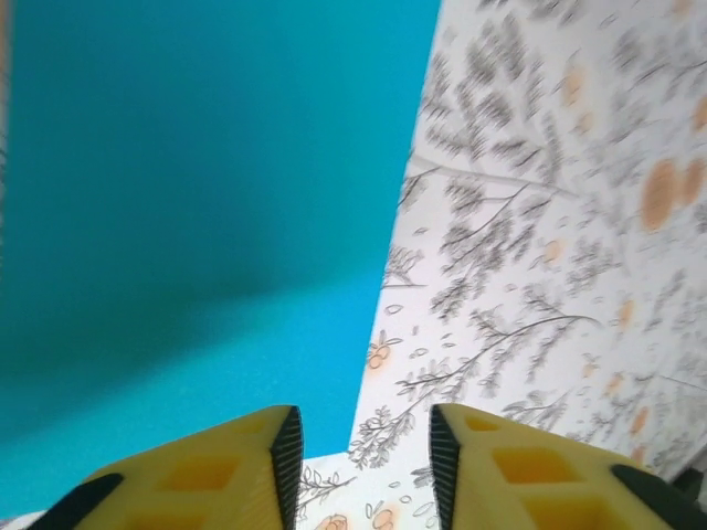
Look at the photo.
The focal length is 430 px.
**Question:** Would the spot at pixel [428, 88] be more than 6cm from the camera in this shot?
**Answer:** yes

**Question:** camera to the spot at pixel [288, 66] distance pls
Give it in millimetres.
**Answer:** 106mm

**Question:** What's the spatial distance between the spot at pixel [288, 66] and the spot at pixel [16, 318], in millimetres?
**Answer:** 82mm

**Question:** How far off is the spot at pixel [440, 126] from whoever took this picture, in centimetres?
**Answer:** 13.7cm

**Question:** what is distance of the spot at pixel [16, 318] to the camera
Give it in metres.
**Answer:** 0.087m

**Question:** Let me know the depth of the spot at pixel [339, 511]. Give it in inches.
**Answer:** 6.0in

